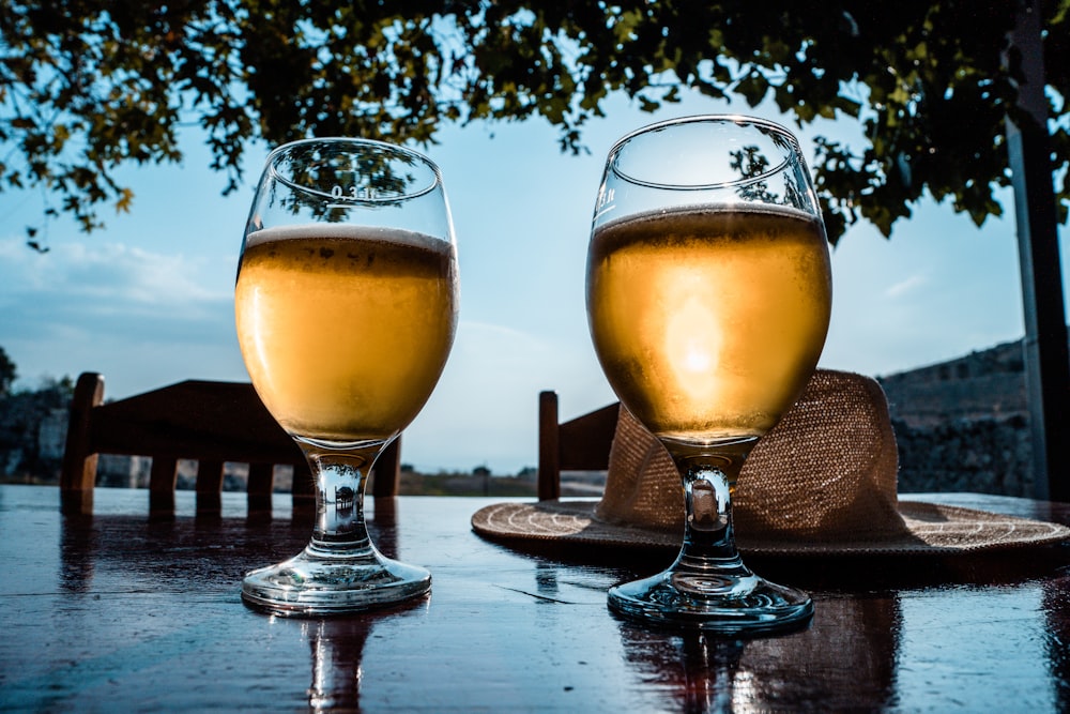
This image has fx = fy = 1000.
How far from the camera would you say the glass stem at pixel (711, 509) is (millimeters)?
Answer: It's about 318 mm away.
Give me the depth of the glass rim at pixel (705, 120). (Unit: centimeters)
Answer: 33.9 cm.
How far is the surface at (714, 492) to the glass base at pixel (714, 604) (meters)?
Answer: Roughly 0.044 m in a straight line.
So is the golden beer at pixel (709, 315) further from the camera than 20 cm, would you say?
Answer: yes
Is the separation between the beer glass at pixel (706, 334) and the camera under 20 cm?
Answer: no
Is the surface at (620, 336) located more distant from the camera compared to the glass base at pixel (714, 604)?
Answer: yes
